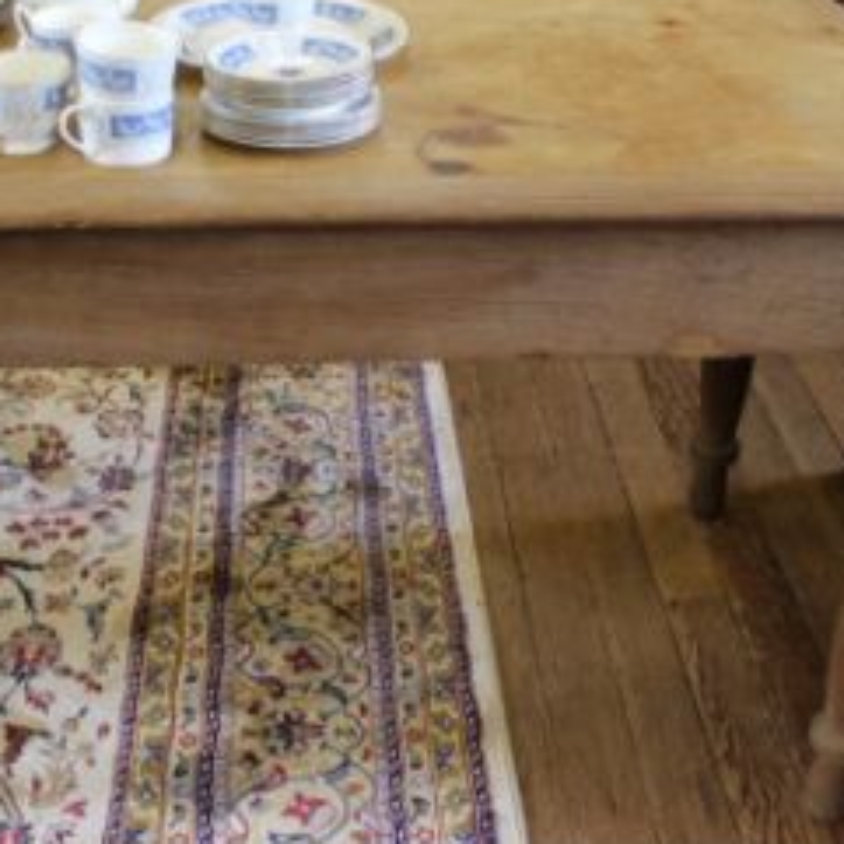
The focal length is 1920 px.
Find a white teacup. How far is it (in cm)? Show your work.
Location: (120, 131)
Edge pixels: (61, 131), (173, 131)
Size in the image = 173 − 61 = 112 px
Physical size ≈ 9.8 cm
Depth = focal length × physical size / size in the image = 1920 × 9.8 / 112 = 168.0 cm
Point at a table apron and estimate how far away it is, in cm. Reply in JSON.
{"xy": [285, 295], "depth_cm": 168.7}
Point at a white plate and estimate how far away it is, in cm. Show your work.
Location: (327, 8)
Edge pixels: (155, 22), (404, 22)
Size in the image = 404 − 155 = 249 px
Physical size ≈ 25.4 cm
Depth = focal length × physical size / size in the image = 1920 × 25.4 / 249 = 195.9 cm
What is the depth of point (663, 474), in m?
2.561
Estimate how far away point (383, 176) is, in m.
1.664
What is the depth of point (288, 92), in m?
1.685
